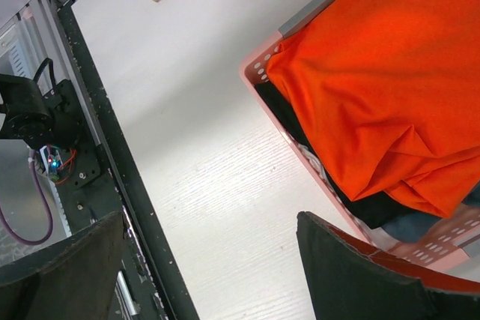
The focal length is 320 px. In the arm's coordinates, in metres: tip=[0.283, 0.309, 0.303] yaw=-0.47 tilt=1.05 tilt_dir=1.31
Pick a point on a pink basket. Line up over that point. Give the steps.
Pink basket: at (436, 252)
Spot straight below the gripper: (290, 220)
Error right in the image ≈ 0.145 m
Error up in the image ≈ -0.032 m
Image right, in the arm's axes = (cos(yaw), sin(yaw)) = (cos(-0.47), sin(-0.47)) = (0.892, -0.453)
Image up, in the arm's axes = (-sin(yaw), cos(yaw)) = (0.453, 0.892)
Move = error right × image right + error up × image up = 0.145 × (0.892, -0.453) + (-0.032) × (0.453, 0.892) = (0.115, -0.094) m
Goal = tip + move = (0.283, 0.309) + (0.115, -0.094) = (0.398, 0.215) m
Length of the move = √(0.115² + (-0.094)²) = 0.149 m
Lined up before moving (within 0.02 m)? 0.149 ≥ 0.02, so no
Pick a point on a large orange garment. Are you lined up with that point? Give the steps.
Large orange garment: at (400, 75)
Spot straight below the gripper: (290, 220)
Error right in the image ≈ 0.118 m
Error up in the image ≈ 0.132 m
Image right, in the arm's axes = (cos(yaw), sin(yaw)) = (cos(-0.47), sin(-0.47)) = (0.892, -0.453)
Image up, in the arm's axes = (-sin(yaw), cos(yaw)) = (0.453, 0.892)
Move = error right × image right + error up × image up = 0.118 × (0.892, -0.453) + 0.132 × (0.453, 0.892) = (0.165, 0.064) m
Goal = tip + move = (0.283, 0.309) + (0.165, 0.064) = (0.448, 0.373) m
Length of the move = √(0.165² + 0.064²) = 0.177 m
Lined up (within 0.02 m)? 0.177 ≥ 0.02, so no
